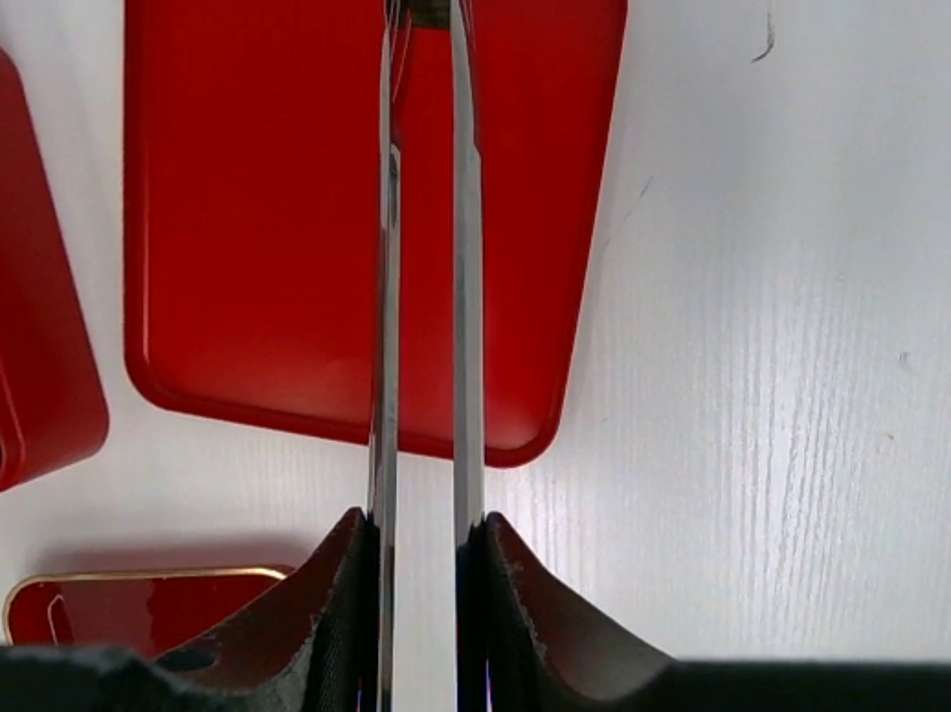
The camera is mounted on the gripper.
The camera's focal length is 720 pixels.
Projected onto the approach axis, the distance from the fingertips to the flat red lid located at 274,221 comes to 0.169 m.
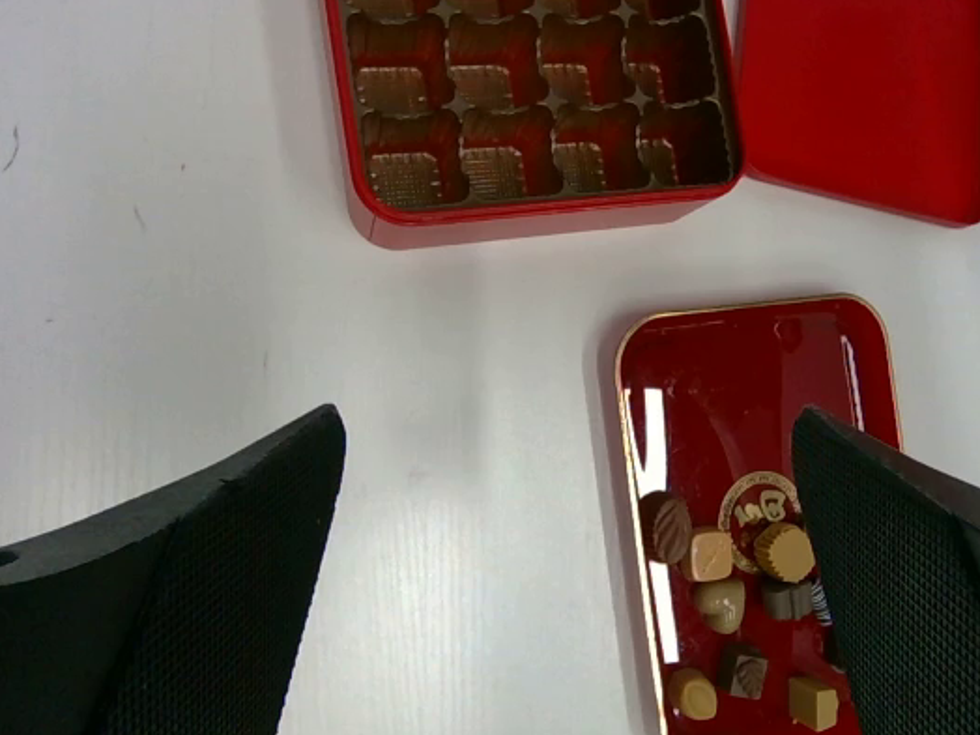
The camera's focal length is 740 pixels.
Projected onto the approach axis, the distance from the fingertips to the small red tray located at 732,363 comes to 0.164 m.
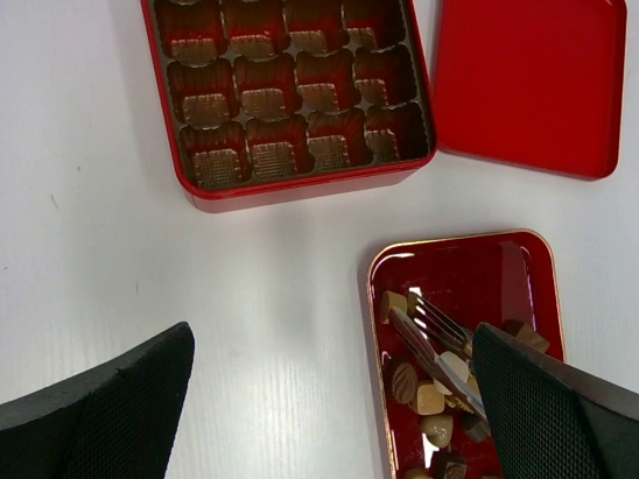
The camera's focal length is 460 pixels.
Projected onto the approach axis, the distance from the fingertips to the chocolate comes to 0.080 m.
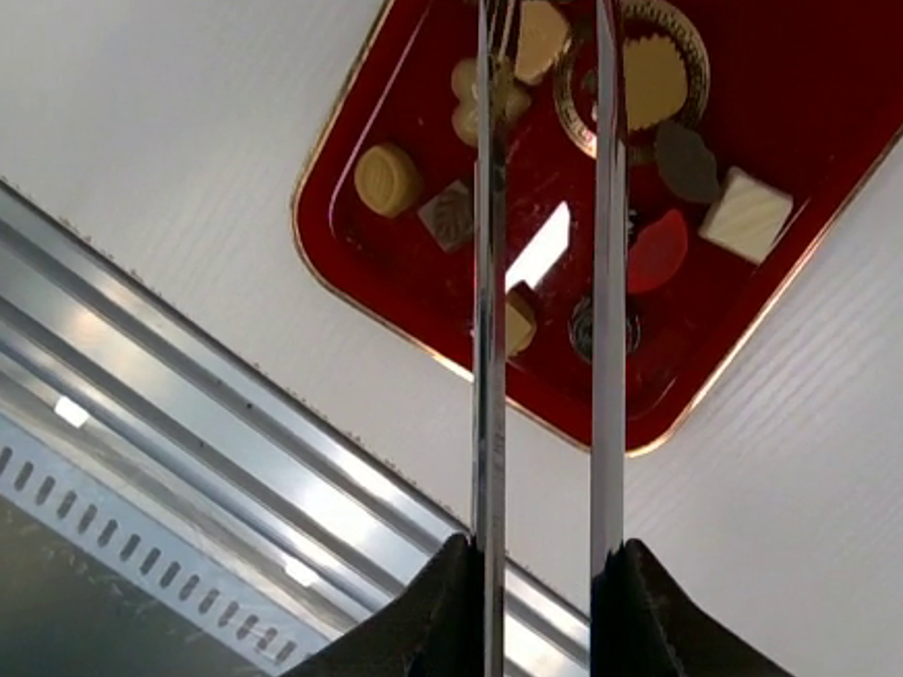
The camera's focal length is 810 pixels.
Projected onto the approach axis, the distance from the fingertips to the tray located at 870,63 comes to 0.198 m.
